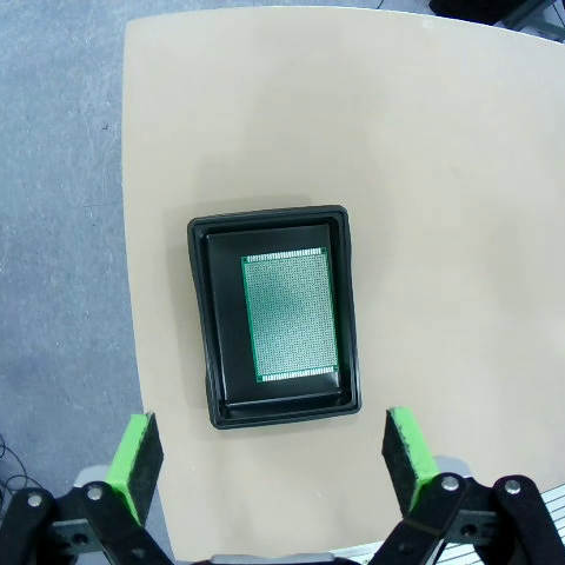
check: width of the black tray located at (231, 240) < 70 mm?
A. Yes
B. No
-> B. No
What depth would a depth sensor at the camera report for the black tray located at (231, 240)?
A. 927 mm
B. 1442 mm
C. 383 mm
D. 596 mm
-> C. 383 mm
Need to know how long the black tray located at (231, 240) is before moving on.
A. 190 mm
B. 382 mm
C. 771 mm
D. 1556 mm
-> A. 190 mm
